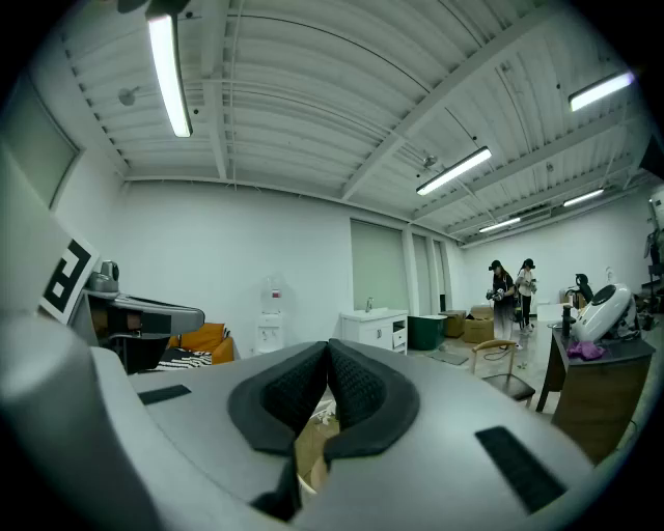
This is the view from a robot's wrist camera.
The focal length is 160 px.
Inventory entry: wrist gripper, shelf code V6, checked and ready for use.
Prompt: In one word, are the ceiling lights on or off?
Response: On

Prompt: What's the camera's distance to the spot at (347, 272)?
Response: 2.54 m

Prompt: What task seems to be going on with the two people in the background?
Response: They are standing and seem to be handling equipment held in their hands.

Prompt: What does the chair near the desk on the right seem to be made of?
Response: Its frame seems to be made of wood.

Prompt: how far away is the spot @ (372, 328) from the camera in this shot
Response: 2.00 m

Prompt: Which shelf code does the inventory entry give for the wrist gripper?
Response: The inventory entry gives shelf code V6.

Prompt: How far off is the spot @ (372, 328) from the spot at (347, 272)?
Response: 0.97 m

